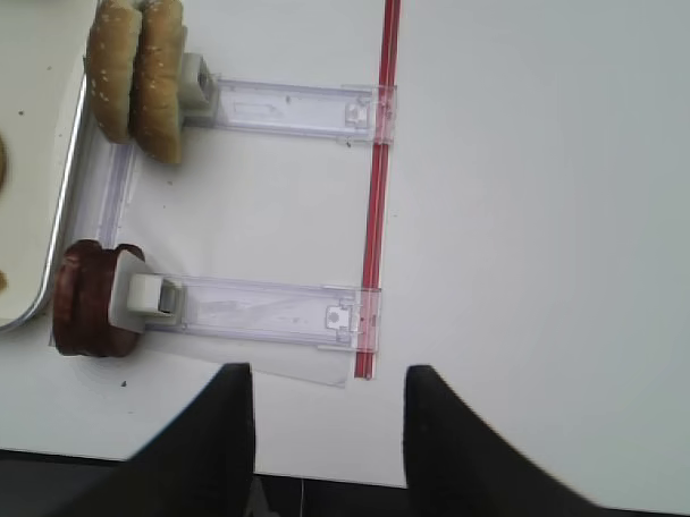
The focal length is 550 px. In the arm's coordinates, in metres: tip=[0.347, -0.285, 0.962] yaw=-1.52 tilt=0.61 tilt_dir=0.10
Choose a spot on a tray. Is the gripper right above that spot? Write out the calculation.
Tray: at (23, 74)
Spot straight below the gripper: (337, 392)
Offset right in the image ≈ -0.205 m
Offset up in the image ≈ 0.202 m
Image right, in the arm's axes = (cos(yaw), sin(yaw)) = (cos(-1.52), sin(-1.52)) = (0.051, -0.999)
Image up, in the arm's axes = (-sin(yaw), cos(yaw)) = (0.999, 0.051)
Move = offset right × image right + offset up × image up = -0.205 × (0.051, -0.999) + 0.202 × (0.999, 0.051) = (0.191, 0.215) m
Goal = tip + move = (0.347, -0.285) + (0.191, 0.215) = (0.538, -0.070) m
Length of the move = √(0.191² + 0.215²) = 0.288 m
Lined up (within 0.02 m)? 0.288 ≥ 0.02, so no
